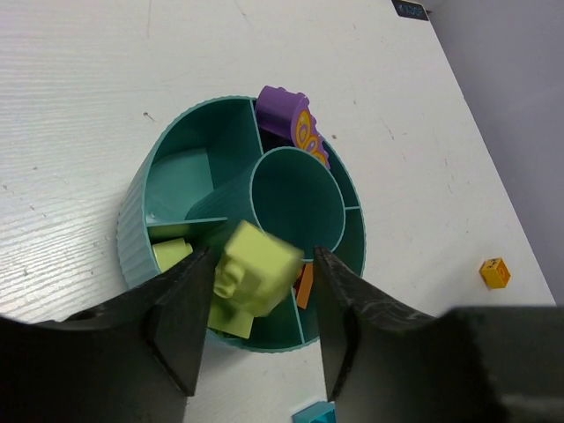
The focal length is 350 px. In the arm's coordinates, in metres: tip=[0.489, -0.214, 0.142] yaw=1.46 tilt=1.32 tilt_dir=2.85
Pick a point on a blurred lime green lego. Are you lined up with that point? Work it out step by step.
Blurred lime green lego: pixel (251, 276)
Going straight down, the gripper lands at: (263, 253)
Gap right in the picture ~ -0.004 m
Gap up in the picture ~ -0.009 m
Picture right, in the arm's axes = (cos(yaw), sin(yaw)) = (cos(1.46), sin(1.46)) = (0.111, 0.994)
Picture up, in the arm's axes = (-sin(yaw), cos(yaw)) = (-0.994, 0.111)
Move = gap right * picture right + gap up * picture up = -0.004 * (0.111, 0.994) + (-0.009) * (-0.994, 0.111) = (0.009, -0.005) m
Goal = tip + move = (0.489, -0.214) + (0.009, -0.005) = (0.498, -0.219) m
Distance to move = sqrt(0.009**2 + (-0.005)**2) = 0.010 m
Lined up (within 0.02 m)? 0.010 < 0.02, so yes
